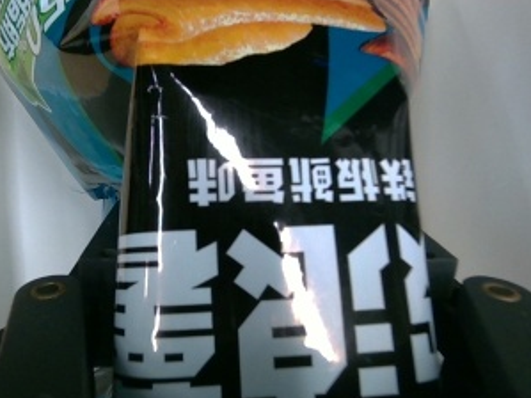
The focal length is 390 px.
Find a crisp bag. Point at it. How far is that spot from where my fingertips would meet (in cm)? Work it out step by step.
Where the fingertips would meet: at (244, 217), depth ~ 11.2 cm
Crisp bag: at (274, 306), depth ~ 6.2 cm
Forward = object depth - fingertip depth = 6.2 - 11.2 = -5.0 cm
Right of the fingertips ~ 0.1 cm
Down from the fingertips ~ 1.1 cm
Distance = sqrt(forward**2 + right**2 + down**2) = sqrt((-5.0)**2 + 0.1**2 + 1.1**2) = 5.1 cm
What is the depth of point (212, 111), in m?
0.065
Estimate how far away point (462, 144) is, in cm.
15.7
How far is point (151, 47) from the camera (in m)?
0.066
